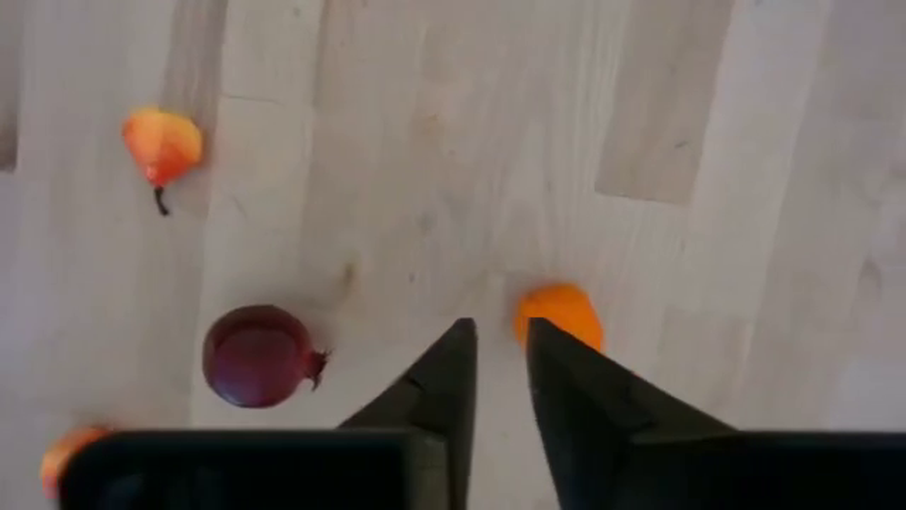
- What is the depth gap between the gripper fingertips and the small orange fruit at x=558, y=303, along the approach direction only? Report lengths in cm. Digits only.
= 9.4
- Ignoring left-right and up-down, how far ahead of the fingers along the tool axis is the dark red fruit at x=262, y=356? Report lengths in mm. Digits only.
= 74
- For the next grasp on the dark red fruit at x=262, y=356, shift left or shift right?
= left
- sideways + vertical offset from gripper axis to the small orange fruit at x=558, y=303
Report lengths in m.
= right by 0.037, down by 0.038
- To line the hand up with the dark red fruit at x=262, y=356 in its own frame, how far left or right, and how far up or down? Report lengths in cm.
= left by 9.4, down by 5.3
